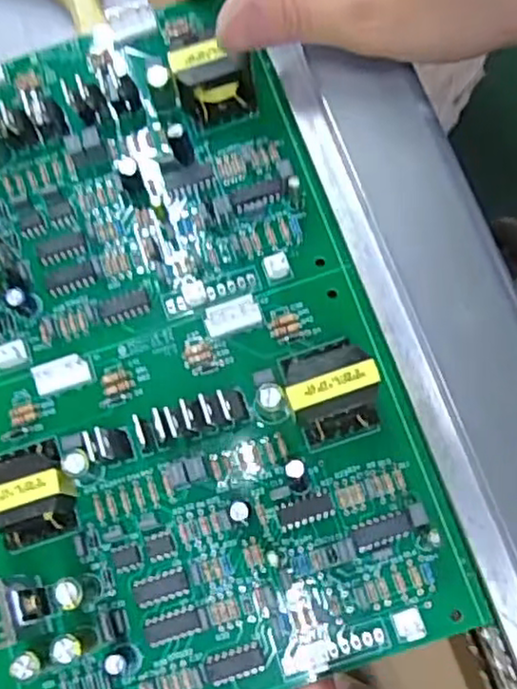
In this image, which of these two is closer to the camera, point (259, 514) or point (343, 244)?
point (259, 514)

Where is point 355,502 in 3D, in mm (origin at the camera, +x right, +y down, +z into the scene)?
(33, 54, 223)

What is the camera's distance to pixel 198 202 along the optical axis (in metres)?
0.26

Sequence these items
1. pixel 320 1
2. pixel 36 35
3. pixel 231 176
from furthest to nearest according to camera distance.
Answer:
1. pixel 36 35
2. pixel 231 176
3. pixel 320 1

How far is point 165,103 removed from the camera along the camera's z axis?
27.3 centimetres

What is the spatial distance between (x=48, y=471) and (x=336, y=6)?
0.590 feet

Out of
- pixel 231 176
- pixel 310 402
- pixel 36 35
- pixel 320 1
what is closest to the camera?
pixel 310 402

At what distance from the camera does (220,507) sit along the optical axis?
225 mm

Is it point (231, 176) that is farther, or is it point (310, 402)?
point (231, 176)

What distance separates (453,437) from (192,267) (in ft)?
0.36

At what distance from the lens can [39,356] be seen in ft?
0.81

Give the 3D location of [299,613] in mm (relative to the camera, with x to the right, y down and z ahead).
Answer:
(14, 89, 214)

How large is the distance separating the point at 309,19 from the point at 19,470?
0.587 feet

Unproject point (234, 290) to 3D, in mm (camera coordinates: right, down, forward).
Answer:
(-9, -19, 250)

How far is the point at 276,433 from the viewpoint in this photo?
23.3 centimetres

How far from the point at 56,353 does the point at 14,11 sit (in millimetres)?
263

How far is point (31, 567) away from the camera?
0.22m

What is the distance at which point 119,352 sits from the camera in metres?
0.24

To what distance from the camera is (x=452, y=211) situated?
0.793 feet

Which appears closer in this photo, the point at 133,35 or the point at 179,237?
the point at 179,237

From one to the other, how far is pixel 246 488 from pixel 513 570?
89 mm

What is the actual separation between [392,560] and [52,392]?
0.13 m

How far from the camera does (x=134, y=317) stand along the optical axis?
24.8 centimetres
